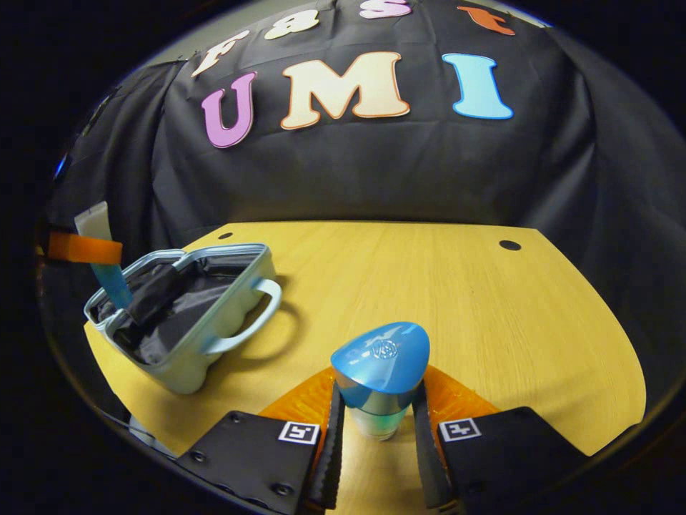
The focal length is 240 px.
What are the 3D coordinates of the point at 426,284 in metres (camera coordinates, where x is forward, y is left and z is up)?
(0.380, -0.146, -0.053)

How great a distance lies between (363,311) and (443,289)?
5.67 inches

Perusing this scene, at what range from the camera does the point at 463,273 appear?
39.2cm

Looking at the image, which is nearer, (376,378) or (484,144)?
(376,378)

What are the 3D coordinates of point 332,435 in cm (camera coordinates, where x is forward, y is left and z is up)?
(6.6, 0.8, -8.0)

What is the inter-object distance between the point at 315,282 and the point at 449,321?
0.250 meters

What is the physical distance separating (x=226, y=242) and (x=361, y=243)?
44.6 cm

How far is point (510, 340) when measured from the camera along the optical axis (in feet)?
0.748

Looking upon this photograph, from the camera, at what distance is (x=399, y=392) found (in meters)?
0.076

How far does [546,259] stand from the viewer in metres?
0.381

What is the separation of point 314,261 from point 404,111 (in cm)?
51.5

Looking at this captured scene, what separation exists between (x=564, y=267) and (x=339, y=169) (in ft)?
2.207

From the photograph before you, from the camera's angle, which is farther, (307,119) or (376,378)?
(307,119)

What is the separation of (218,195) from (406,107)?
76.1 centimetres

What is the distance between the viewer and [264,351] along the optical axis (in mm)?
283

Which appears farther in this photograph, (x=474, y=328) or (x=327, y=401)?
(x=474, y=328)

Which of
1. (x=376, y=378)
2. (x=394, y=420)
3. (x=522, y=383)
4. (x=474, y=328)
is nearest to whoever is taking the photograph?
(x=376, y=378)

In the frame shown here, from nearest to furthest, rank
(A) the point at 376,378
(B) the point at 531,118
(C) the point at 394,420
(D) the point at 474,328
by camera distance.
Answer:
(A) the point at 376,378 < (C) the point at 394,420 < (D) the point at 474,328 < (B) the point at 531,118

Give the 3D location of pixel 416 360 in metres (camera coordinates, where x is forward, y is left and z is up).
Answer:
(0.087, -0.031, -0.051)

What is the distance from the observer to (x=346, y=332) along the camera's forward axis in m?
0.303

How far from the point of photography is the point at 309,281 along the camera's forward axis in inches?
17.19

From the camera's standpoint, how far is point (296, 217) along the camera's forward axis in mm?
762

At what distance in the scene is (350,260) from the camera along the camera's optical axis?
1.615 ft
